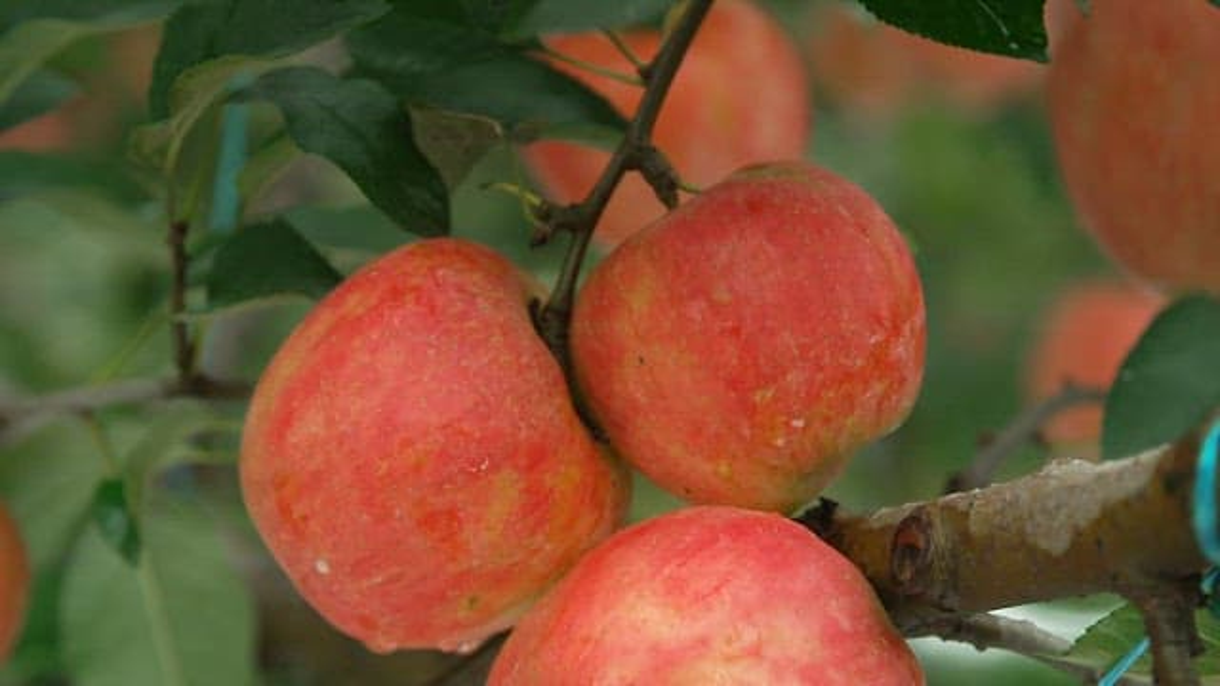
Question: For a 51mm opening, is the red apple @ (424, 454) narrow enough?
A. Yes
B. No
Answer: B

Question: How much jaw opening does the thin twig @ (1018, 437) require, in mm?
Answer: 6mm

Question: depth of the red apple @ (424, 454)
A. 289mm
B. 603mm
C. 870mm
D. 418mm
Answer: B

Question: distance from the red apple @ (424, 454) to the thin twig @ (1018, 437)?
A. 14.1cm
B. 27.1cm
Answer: B

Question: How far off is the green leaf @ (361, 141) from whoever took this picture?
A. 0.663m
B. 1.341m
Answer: A

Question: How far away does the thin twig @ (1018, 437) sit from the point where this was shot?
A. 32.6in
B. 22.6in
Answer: A

